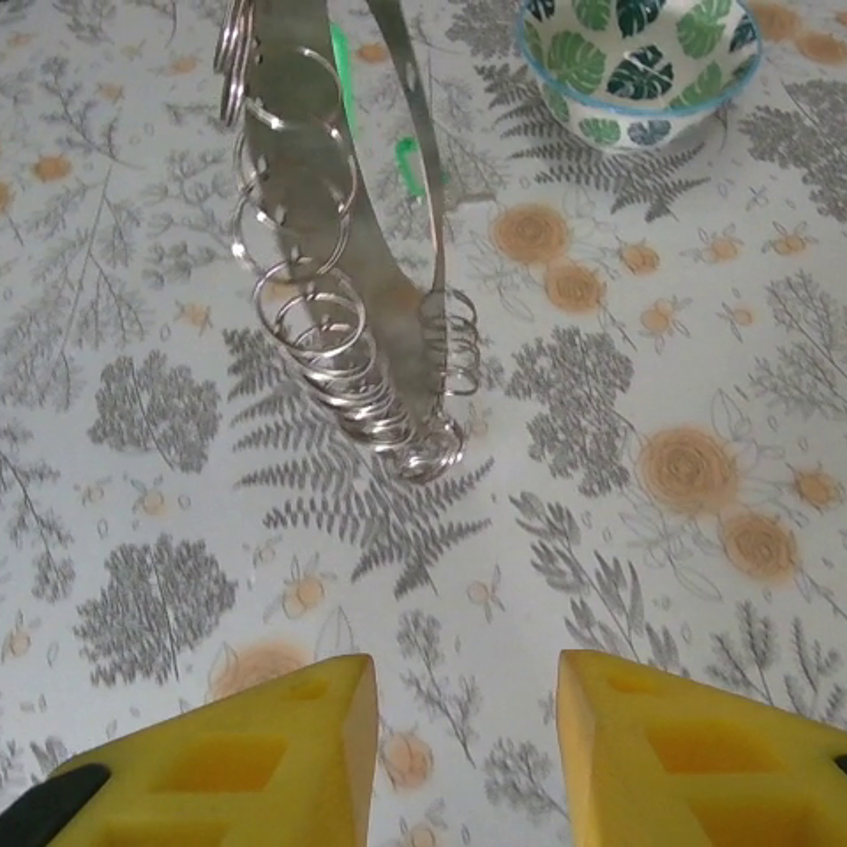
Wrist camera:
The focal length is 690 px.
Q1. Say the move that gets the fingers lined up with the small green-and-white leaf-patterned bowl near 632,71. Use a full sentence.
A1. Before approaching the small green-and-white leaf-patterned bowl near 632,71, the arm must first move 103 mm to the right and 89 mm up.

Q2. How far is the small green-and-white leaf-patterned bowl near 632,71 beyond where the jaws currently end, along the gripper axis? Use a full sentence.
A2. The along-axis distance from the fingertips to the small green-and-white leaf-patterned bowl near 632,71 works out to 377 mm.

